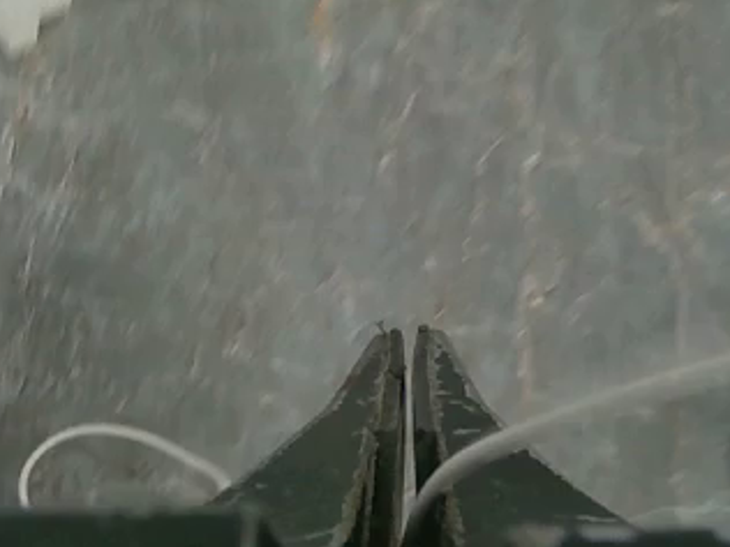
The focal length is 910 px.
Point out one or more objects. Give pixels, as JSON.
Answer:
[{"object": "white cable", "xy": [477, 446]}]

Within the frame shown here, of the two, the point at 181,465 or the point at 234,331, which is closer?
the point at 181,465

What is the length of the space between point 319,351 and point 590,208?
14.1 centimetres

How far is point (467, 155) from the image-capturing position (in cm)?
36.1

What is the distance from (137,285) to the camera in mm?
291

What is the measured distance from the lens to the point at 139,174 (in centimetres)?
30.6

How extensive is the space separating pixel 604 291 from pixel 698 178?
0.090m

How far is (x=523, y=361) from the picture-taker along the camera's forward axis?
1.091 feet

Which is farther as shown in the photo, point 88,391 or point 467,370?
point 467,370

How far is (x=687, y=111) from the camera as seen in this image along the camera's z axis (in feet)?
1.388

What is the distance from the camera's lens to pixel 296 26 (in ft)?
1.166

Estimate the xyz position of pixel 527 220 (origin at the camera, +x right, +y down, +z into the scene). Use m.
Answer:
(0.065, -0.021, 0.360)

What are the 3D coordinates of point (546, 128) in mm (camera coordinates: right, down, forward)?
(78, -63, 384)

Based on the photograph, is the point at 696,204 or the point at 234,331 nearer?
the point at 234,331

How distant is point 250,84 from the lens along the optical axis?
33.7 cm

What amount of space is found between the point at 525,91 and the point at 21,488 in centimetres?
25.1

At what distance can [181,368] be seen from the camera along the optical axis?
0.285 meters

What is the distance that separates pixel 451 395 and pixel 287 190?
0.720ft
